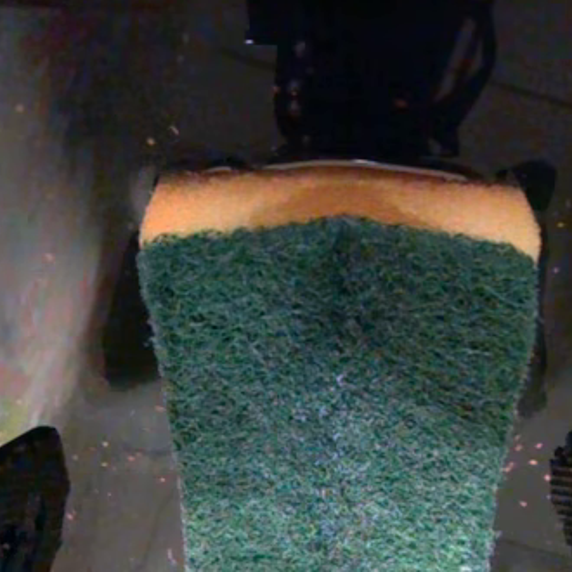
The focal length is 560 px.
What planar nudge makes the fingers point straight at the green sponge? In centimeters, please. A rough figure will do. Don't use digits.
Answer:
Right: zero centimetres / up: three centimetres.
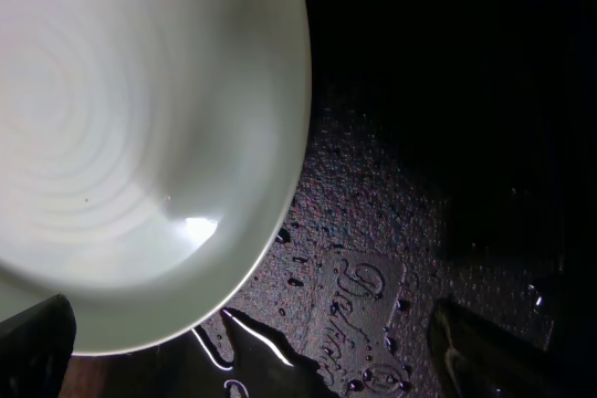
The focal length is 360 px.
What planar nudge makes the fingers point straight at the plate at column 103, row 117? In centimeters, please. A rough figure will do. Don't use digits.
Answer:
Left: five centimetres / up: five centimetres.
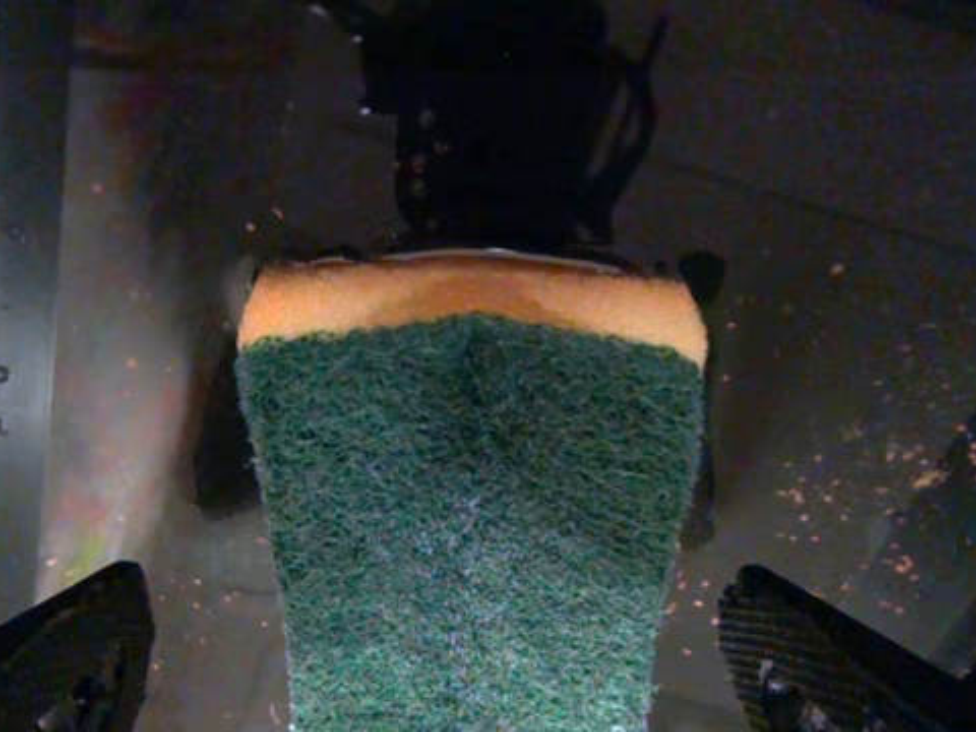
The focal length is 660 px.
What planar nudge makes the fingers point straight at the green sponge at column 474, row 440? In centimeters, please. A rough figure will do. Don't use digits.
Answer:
Right: zero centimetres / up: three centimetres.
